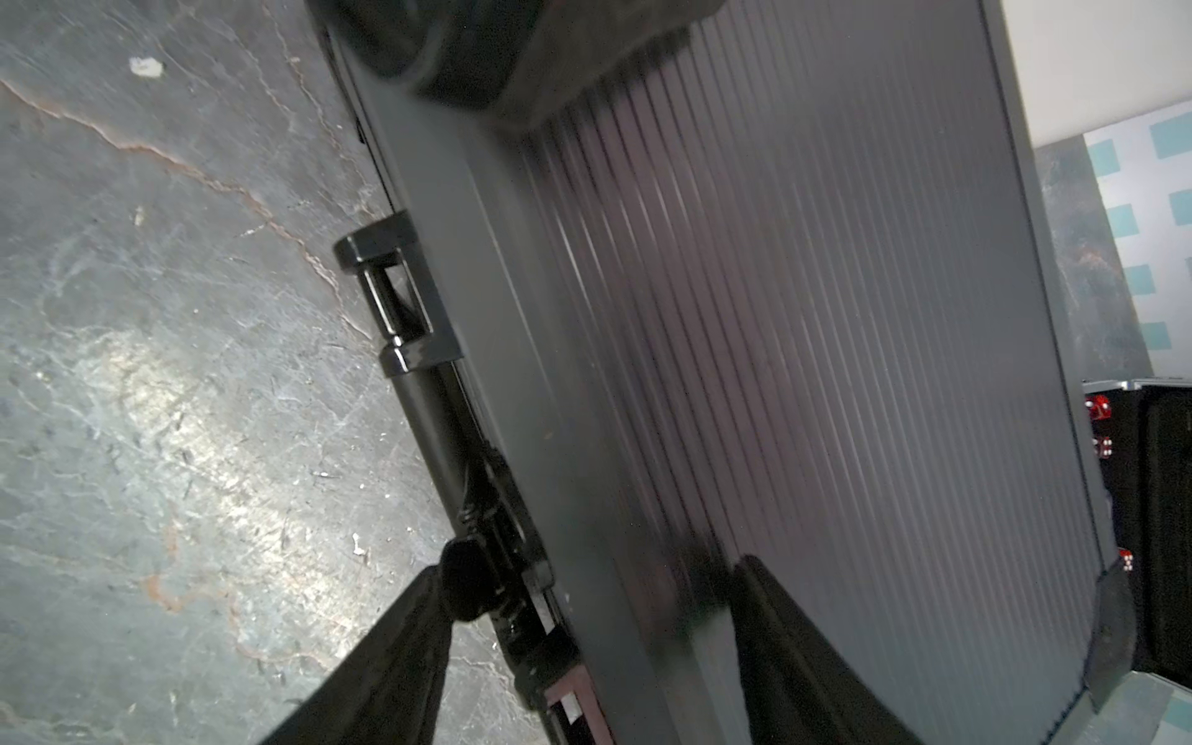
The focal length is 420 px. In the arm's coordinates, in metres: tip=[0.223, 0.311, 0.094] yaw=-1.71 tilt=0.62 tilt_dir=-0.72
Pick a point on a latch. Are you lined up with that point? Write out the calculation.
Latch: pixel (503, 560)
Spot straight below the gripper: (588, 599)
Error right in the picture ≈ -0.018 m
Error up in the picture ≈ 0.008 m
Picture right, in the arm's axes = (cos(yaw), sin(yaw)) = (cos(-1.71), sin(-1.71)) = (-0.139, -0.990)
Picture up, in the arm's axes = (-sin(yaw), cos(yaw)) = (0.990, -0.139)
Move = error right × picture right + error up × picture up = -0.018 × (-0.139, -0.990) + 0.008 × (0.990, -0.139) = (0.010, 0.017) m
Goal = tip + move = (0.223, 0.311) + (0.010, 0.017) = (0.233, 0.328) m
Length of the move = √(0.010² + 0.017²) = 0.01972 m
Lined up (within 0.02 m)? 0.01972 < 0.02, so yes
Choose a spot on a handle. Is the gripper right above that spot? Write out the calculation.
Handle: pixel (412, 362)
Spot straight below the gripper: (588, 599)
Error right in the picture ≈ -0.038 m
Error up in the picture ≈ 0.050 m
Picture right, in the arm's axes = (cos(yaw), sin(yaw)) = (cos(-1.71), sin(-1.71)) = (-0.139, -0.990)
Picture up, in the arm's axes = (-sin(yaw), cos(yaw)) = (0.990, -0.139)
Move = error right × picture right + error up × picture up = -0.038 × (-0.139, -0.990) + 0.050 × (0.990, -0.139) = (0.055, 0.031) m
Goal = tip + move = (0.223, 0.311) + (0.055, 0.031) = (0.278, 0.342) m
Length of the move = √(0.055² + 0.031²) = 0.063 m
Lined up (within 0.02 m)? 0.063 ≥ 0.02, so no
